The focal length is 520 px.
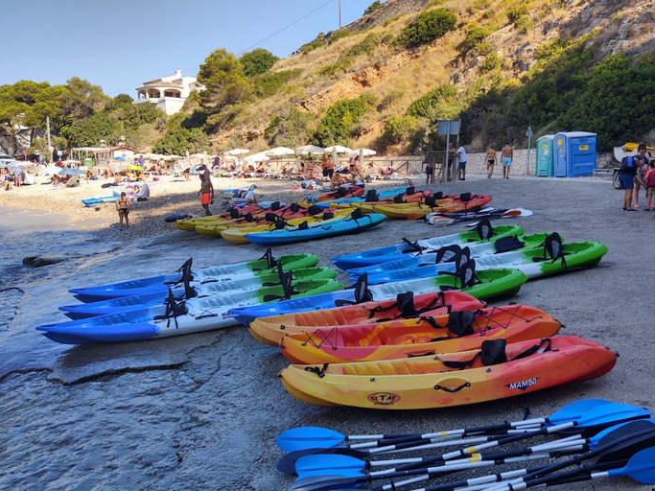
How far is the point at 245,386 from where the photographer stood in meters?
4.65

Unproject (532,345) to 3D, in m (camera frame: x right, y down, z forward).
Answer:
(1.58, 0.77, 3.94)

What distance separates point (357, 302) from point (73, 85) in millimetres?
66809

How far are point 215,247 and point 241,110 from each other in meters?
38.9

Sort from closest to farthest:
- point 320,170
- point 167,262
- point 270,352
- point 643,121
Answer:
point 270,352, point 167,262, point 643,121, point 320,170

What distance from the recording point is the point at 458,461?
9.67ft

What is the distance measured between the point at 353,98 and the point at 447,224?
102ft

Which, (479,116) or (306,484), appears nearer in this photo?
(306,484)

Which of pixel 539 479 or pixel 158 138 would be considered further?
pixel 158 138

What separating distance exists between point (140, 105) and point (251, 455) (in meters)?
66.3

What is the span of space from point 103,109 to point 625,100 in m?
57.7

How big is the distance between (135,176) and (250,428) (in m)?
32.2

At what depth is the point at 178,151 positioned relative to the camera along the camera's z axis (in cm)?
4769

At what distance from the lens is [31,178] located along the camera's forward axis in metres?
35.6

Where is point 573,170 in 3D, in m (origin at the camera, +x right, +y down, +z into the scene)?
(8.49, -2.60, 17.68)

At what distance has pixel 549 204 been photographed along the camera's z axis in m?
12.1

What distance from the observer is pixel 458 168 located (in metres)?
18.5

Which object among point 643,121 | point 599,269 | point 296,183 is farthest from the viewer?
point 296,183

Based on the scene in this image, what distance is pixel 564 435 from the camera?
10.3 feet

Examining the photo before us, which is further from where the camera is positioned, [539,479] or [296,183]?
[296,183]

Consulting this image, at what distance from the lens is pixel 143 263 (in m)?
10.1

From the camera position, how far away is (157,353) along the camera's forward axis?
5.63 metres

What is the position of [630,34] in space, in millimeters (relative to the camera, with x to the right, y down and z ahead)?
(13981, -9755, 23528)
